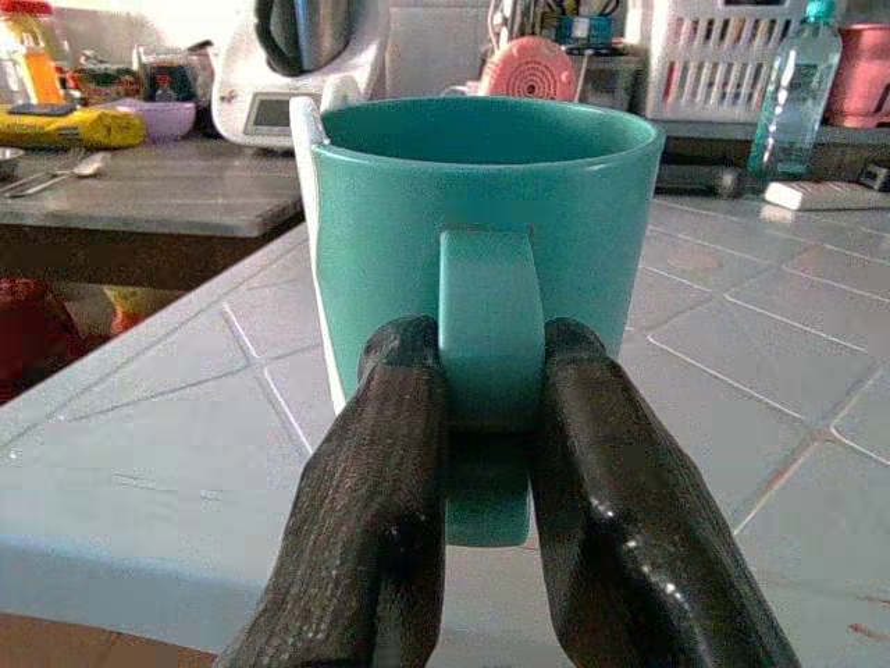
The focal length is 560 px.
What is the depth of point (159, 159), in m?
0.898
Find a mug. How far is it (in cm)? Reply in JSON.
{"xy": [480, 251], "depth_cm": 9.3}
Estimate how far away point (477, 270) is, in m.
0.089
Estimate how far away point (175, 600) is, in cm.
18.5
